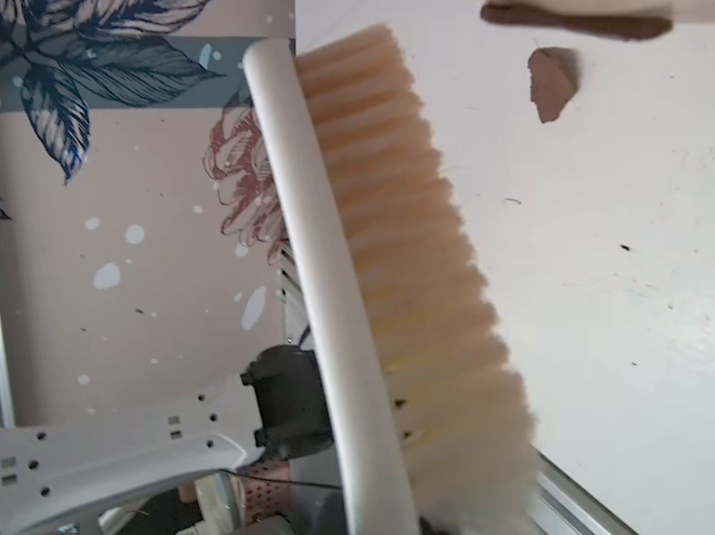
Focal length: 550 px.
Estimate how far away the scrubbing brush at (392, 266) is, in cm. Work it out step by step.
Real span ≈ 7.9 cm
Edge pixels: (346, 39), (447, 528)
Span in pixels = √((447 - 346)² + (528 - 39)²) = 499 px
Distance = focal length · real span / span in pixels = 550 · 7.9 / 499 = 8.7 cm
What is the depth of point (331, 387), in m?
0.08
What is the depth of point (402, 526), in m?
0.07
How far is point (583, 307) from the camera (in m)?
0.33
